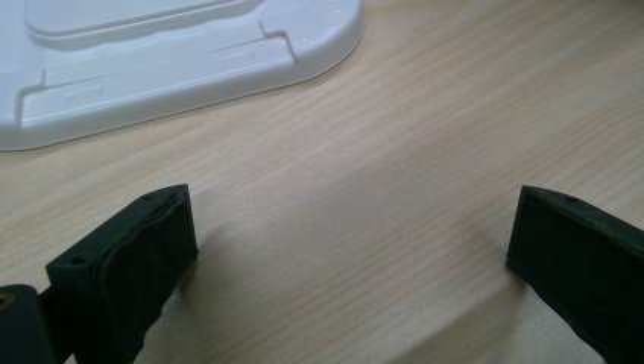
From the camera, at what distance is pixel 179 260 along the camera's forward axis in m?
0.079

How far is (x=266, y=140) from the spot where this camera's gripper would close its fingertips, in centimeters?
3.7

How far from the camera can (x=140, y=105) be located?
0.378 ft

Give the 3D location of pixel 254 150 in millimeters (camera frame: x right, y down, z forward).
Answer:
(-24, -11, 117)

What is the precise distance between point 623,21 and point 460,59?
0.078 meters

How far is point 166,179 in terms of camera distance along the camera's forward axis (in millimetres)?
112

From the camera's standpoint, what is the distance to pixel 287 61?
0.121m

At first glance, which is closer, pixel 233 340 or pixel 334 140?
pixel 233 340

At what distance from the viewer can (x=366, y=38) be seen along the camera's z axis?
0.458 ft

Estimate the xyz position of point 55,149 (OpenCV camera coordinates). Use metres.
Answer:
(-0.095, -0.012, 0.117)

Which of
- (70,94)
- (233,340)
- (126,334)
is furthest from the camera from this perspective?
(70,94)

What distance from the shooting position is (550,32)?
14.1 centimetres

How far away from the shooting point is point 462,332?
91mm

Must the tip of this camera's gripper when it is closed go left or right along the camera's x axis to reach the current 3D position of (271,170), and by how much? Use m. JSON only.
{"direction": "left", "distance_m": 0.027}

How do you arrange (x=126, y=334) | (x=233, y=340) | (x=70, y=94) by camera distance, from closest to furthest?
(x=126, y=334) < (x=233, y=340) < (x=70, y=94)

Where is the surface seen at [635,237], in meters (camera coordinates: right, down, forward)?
(0.058, 0.010, 0.061)

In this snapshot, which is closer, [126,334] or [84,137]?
[126,334]

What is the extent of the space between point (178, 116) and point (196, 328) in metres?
0.075

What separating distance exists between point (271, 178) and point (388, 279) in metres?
0.050

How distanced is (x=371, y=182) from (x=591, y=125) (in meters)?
0.086

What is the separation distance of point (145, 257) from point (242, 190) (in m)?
0.046

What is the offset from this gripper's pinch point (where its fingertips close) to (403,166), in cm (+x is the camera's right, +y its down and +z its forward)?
(1.8, -1.3, 0.0)

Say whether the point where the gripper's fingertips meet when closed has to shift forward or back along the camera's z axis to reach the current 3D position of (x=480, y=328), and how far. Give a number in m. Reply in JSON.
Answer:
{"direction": "back", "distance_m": 0.022}

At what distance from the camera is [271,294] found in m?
0.096

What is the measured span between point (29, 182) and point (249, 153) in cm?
7.5

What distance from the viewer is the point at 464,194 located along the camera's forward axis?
10.9 cm

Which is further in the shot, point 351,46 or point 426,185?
point 351,46
